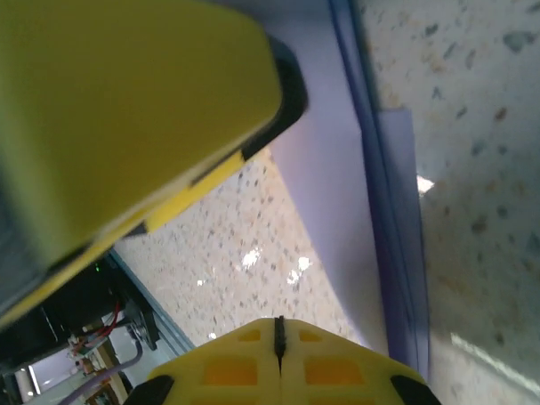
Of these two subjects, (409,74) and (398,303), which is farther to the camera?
(398,303)

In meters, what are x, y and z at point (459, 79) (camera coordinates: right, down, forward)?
(0.035, -0.023, 0.064)

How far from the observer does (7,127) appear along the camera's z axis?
0.121 feet

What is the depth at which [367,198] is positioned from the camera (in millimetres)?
90

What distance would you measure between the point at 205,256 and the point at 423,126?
0.142 m

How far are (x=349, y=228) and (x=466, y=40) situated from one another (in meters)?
0.054

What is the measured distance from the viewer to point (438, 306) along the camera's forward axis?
3.36 inches

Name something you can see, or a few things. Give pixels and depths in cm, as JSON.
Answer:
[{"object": "paper plane", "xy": [346, 214], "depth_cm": 9.8}]

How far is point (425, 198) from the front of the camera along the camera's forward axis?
0.078 metres

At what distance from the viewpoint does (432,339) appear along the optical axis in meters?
0.090

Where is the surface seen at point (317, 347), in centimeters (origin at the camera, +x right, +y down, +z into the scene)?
(1.0, 3.0, 7.2)

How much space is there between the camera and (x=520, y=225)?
0.065 m

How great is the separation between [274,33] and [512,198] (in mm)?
70

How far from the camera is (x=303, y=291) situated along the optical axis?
12.9cm

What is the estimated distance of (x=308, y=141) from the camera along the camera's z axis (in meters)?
0.099

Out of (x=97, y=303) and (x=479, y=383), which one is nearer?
(x=479, y=383)

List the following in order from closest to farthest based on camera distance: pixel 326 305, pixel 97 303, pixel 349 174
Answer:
pixel 349 174 < pixel 326 305 < pixel 97 303

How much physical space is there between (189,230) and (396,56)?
0.147 metres
